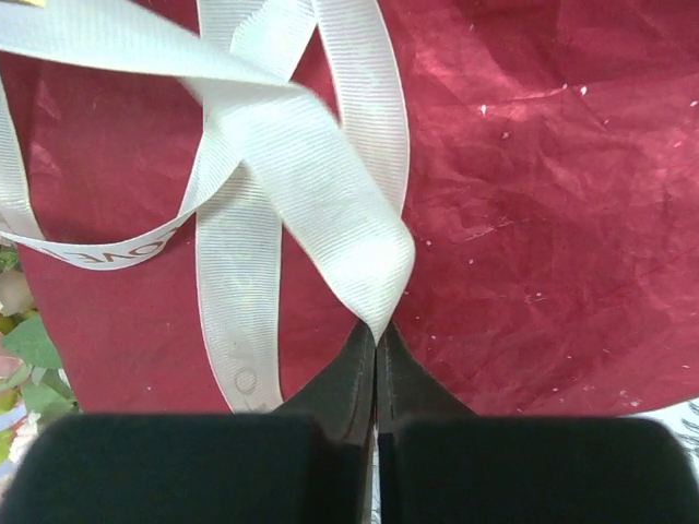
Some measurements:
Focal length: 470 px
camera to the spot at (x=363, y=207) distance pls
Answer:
12.8 cm
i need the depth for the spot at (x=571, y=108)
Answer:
11.9 cm
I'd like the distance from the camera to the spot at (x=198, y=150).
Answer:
14.5 cm
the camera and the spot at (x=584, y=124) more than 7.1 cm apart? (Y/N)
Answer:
Y
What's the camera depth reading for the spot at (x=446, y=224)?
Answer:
13.7 cm
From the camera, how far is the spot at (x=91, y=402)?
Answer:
19.4 cm
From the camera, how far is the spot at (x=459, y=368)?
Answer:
15.2 cm
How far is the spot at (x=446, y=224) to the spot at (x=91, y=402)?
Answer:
15.8 cm
